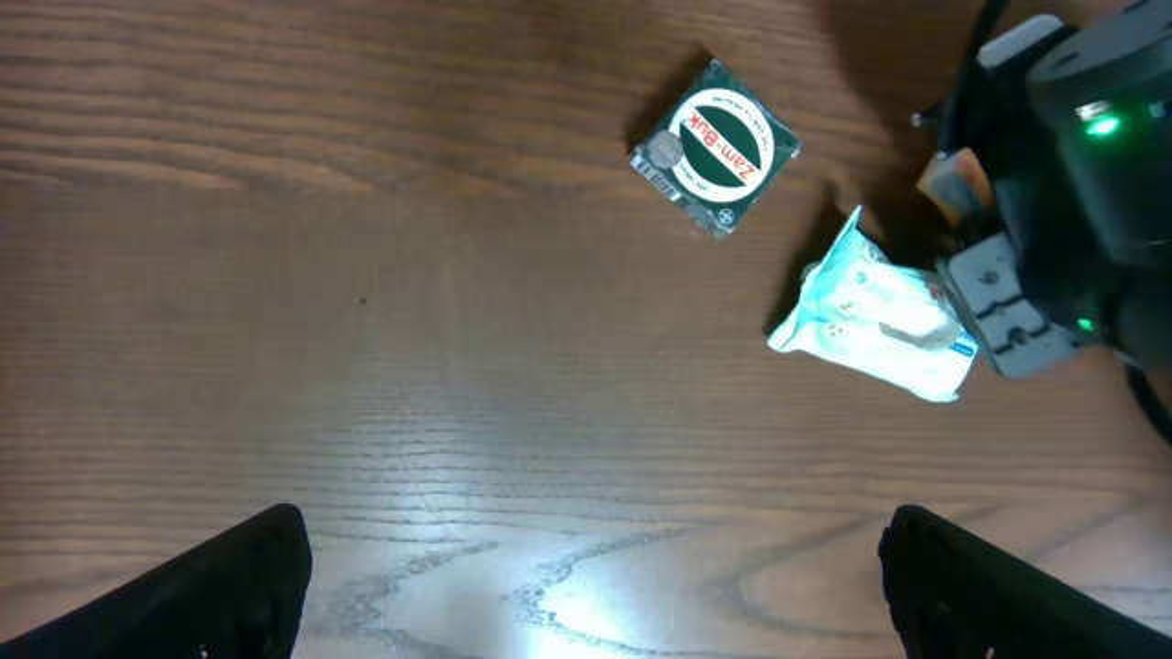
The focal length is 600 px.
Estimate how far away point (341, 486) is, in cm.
30.2
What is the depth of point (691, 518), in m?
0.332
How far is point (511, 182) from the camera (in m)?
0.306
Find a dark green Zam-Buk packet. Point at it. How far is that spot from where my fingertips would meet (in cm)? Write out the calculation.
Where the fingertips would meet: at (584, 541), depth: about 9.5 cm
Dark green Zam-Buk packet: at (718, 149), depth: about 29.7 cm
Forward = object depth - fingertip depth = 29.7 - 9.5 = 20.2 cm
Right of the fingertips: about 6.5 cm
Down from the fingertips: about -12.4 cm
Total distance = sqrt(forward^2 + right^2 + down^2) = sqrt(20.2^2 + 6.5^2 + (-12.4)^2) = 24.6 cm
